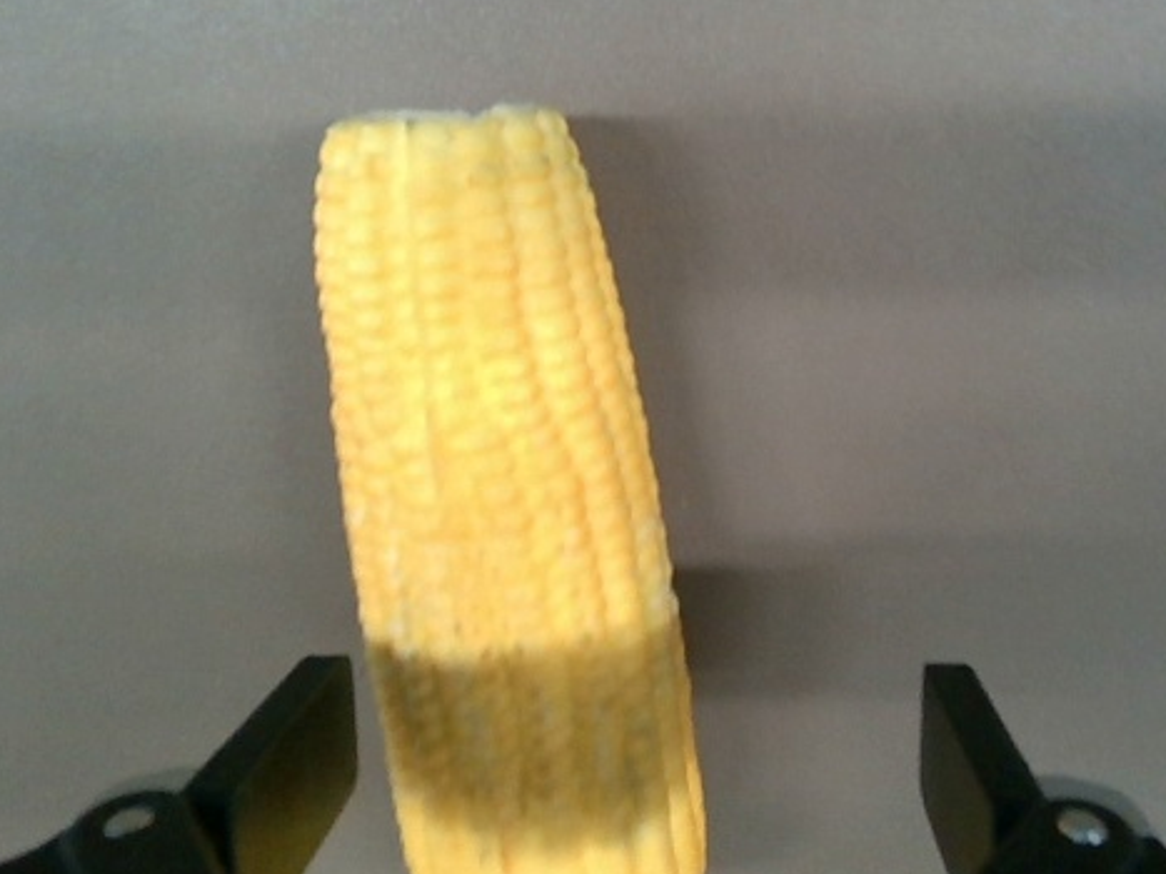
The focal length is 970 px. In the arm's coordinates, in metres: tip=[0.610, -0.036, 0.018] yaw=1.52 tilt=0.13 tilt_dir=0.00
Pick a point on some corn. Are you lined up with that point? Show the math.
Corn: pixel (505, 530)
Where the gripper would land: (646, 685)
Error right in the picture ≈ -0.017 m
Error up in the picture ≈ 0.040 m
Picture right, in the arm's axes = (cos(yaw), sin(yaw)) = (cos(1.52), sin(1.52)) = (0.051, 0.999)
Picture up, in the arm's axes = (-sin(yaw), cos(yaw)) = (-0.999, 0.051)
Move = error right × picture right + error up × picture up = -0.017 × (0.051, 0.999) + 0.040 × (-0.999, 0.051) = (-0.041, -0.015) m
New position = tip + move = (0.610, -0.036) + (-0.041, -0.015) = (0.569, -0.051) m
Length of the move = √((-0.041)² + (-0.015)²) = 0.044 m
Lined up (within 0.02 m)? 0.044 ≥ 0.02, so no
